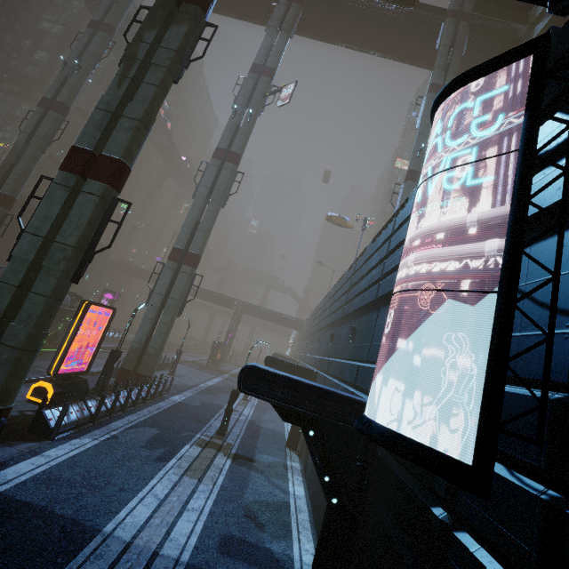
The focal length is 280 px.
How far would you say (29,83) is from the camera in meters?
47.6

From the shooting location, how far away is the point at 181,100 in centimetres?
7806

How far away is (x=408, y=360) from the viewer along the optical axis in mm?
5793

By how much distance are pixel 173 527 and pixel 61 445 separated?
532 cm

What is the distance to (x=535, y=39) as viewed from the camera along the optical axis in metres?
4.48

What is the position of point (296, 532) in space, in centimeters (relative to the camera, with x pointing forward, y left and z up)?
(951, -40, -827)

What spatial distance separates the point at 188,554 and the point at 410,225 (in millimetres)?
11136

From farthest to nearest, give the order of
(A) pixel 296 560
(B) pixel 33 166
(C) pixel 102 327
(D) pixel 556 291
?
(B) pixel 33 166
(C) pixel 102 327
(A) pixel 296 560
(D) pixel 556 291

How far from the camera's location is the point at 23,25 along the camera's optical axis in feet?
164

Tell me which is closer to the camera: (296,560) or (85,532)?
(85,532)

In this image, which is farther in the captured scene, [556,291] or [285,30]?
[285,30]

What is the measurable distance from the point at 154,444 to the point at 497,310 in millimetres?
13816

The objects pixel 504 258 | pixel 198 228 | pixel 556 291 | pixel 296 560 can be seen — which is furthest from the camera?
pixel 198 228

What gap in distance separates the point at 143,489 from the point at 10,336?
646cm

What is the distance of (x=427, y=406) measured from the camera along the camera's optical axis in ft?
16.9

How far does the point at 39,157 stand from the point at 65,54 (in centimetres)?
4307

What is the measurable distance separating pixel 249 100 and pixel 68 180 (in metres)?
18.7

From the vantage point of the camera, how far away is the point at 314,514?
10.6 m

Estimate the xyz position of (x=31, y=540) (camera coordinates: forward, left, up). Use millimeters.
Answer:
(6184, 5498, -5556)

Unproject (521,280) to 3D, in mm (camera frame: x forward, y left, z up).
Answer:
(4168, -3471, 59)

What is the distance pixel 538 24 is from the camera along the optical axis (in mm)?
27734

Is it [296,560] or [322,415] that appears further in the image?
[296,560]

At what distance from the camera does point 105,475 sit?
9.21m
